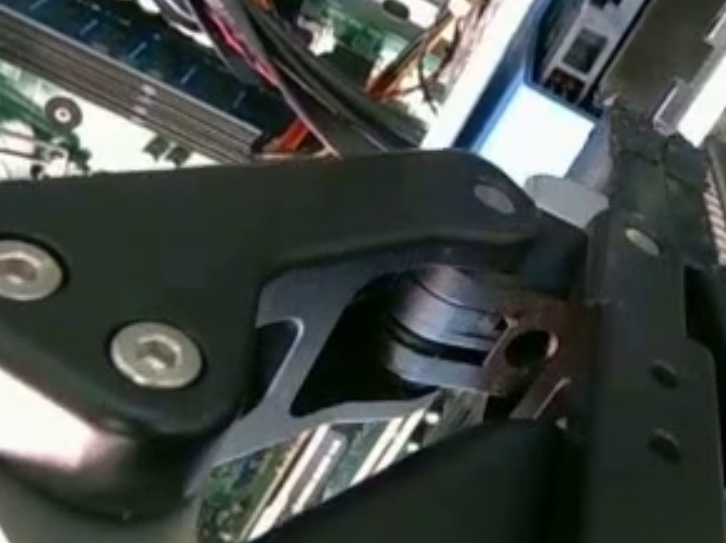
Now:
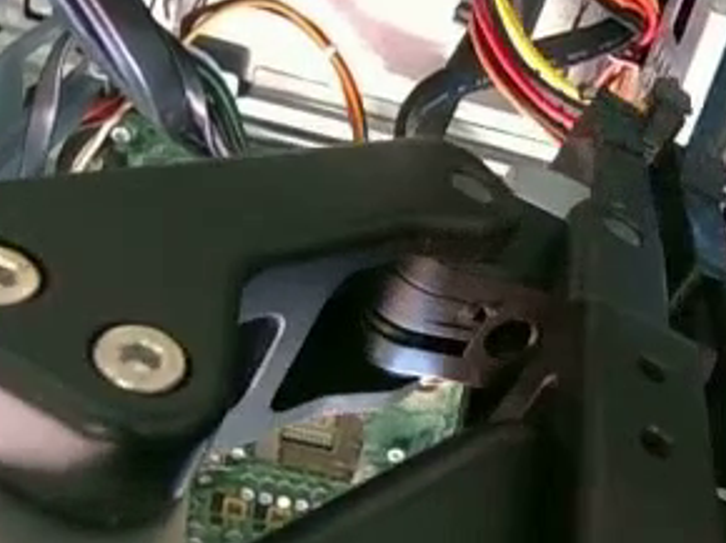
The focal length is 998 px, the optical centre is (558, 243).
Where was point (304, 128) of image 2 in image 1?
out of view
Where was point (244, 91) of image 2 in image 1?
out of view
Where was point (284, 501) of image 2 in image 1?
hidden
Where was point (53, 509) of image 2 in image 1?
on the gripper
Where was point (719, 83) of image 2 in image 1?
out of view
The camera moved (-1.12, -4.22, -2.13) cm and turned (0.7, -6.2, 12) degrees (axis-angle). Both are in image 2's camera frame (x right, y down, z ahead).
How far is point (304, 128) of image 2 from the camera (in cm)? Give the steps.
Match in image 1: out of view, so can't triangulate
Estimated depth ≈ 33.9 cm
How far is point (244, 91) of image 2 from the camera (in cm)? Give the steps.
Match in image 1: out of view, so can't triangulate
Estimated depth ≈ 33.4 cm
